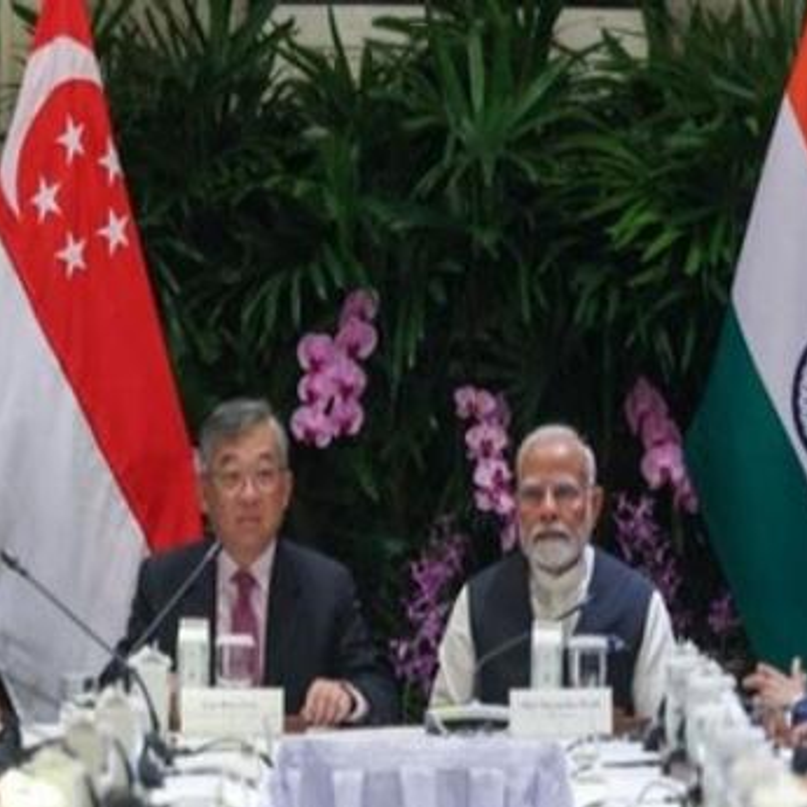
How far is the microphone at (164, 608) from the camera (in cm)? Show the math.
Edges: (220, 544), (114, 663)
Physical size across the view ≈ 33.9 cm
Size in the image = sqrt((220 - 114)^2 + (663 - 544)^2) = 159 px
Focal length ≈ 6300 px
Depth = focal length * physical size / size in the image = 6300 * 33.9 / 159 = 1343.2 cm
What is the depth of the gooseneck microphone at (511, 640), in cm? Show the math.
Edges: (469, 622), (597, 622)
Physical size across the view ≈ 27.7 cm
Size in the image = 597 - 469 = 128 px
Depth = focal length * physical size / size in the image = 6300 * 27.7 / 128 = 1363.4 cm
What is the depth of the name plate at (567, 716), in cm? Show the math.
Edges: (508, 714), (613, 712)
Physical size across the view ≈ 21.0 cm
Size in the image = sqrt((613 - 508)^2 + (714 - 712)^2) = 105 px
Depth = focal length * physical size / size in the image = 6300 * 21.0 / 105 = 1260.0 cm
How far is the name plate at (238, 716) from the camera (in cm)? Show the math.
Edges: (178, 712), (284, 712)
Physical size across the view ≈ 21.2 cm
Size in the image = 284 - 178 = 106 px
Depth = focal length * physical size / size in the image = 6300 * 21.2 / 106 = 1260.0 cm
